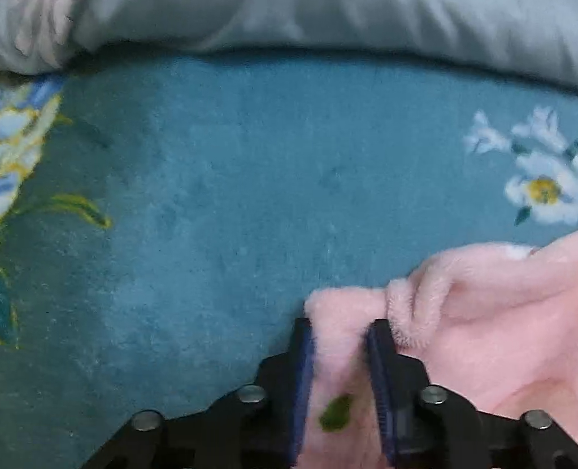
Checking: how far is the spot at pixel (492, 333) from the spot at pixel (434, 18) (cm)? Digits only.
14.5
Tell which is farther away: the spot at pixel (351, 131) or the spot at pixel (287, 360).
spot at pixel (351, 131)
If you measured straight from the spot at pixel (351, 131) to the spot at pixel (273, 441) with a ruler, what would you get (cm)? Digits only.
12.1
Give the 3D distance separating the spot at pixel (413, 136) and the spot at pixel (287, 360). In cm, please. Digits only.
10.7
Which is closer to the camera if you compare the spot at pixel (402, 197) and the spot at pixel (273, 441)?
spot at pixel (273, 441)
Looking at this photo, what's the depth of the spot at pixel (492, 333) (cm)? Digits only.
10.1
